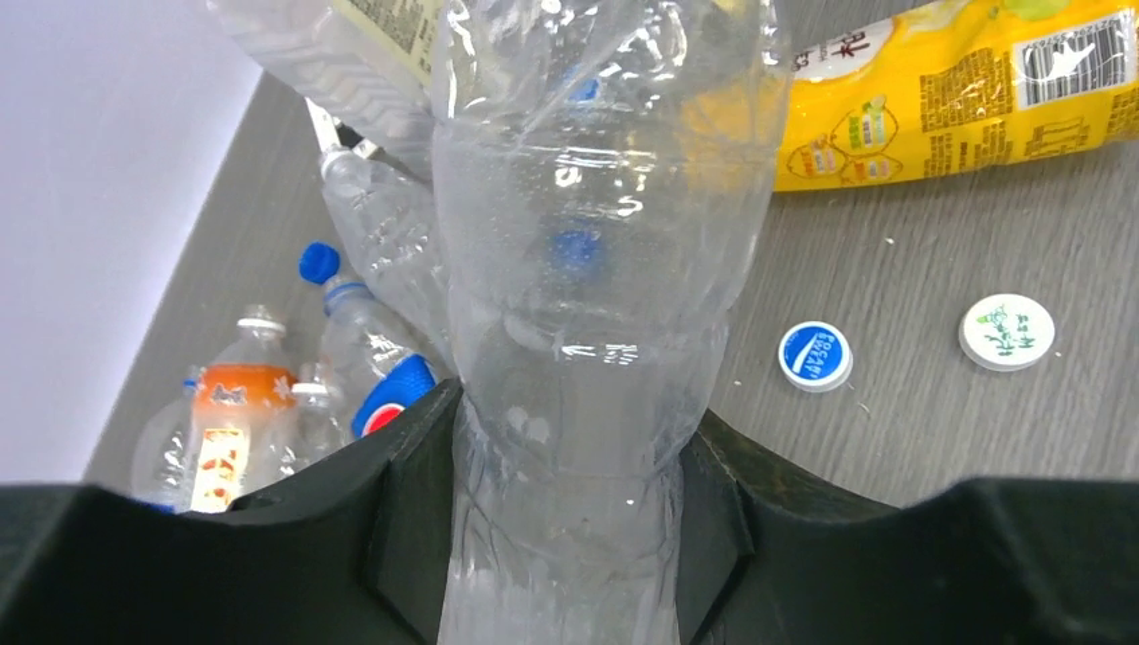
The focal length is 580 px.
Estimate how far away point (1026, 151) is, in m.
0.219
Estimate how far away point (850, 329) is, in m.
0.263
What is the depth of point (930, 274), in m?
0.255
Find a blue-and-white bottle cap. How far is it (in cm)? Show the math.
Position in the image: (817, 356)
Opposite edges: (789, 330), (842, 384)
Size in the image = √((842 − 789)² + (384 − 330)²) = 76 px
Physical size ≈ 3.2 cm
Depth = focal length × physical size ÷ size in the image = 580 × 3.2 ÷ 76 = 24.4 cm
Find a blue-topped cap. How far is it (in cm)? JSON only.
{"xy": [319, 265], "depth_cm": 43.1}
